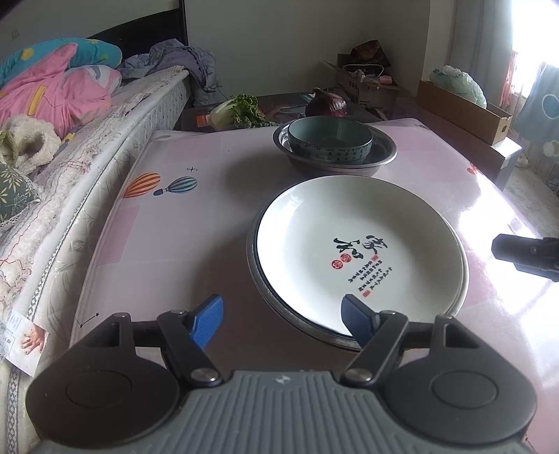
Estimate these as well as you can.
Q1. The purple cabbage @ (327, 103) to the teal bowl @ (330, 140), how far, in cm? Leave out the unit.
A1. 25.0

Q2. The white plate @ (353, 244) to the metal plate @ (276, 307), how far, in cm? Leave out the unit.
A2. 10.6

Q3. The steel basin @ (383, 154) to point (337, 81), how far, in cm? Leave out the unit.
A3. 163.4

